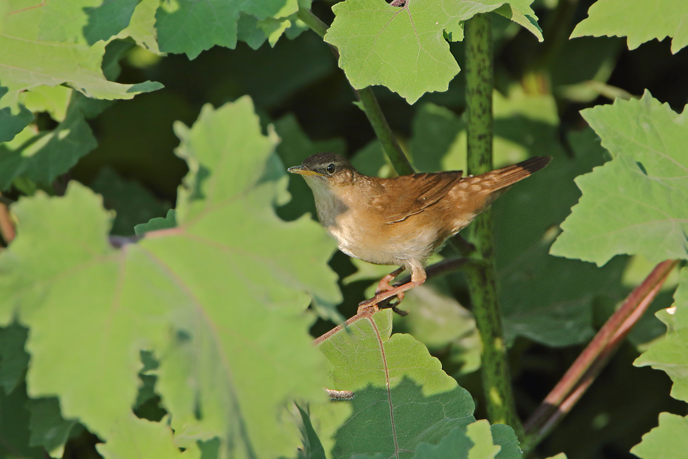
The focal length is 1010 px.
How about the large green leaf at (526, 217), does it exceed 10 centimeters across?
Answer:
Yes.
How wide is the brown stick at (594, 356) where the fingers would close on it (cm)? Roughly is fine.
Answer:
1 centimeter.
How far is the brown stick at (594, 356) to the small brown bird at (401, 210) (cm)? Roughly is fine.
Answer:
12 centimeters.
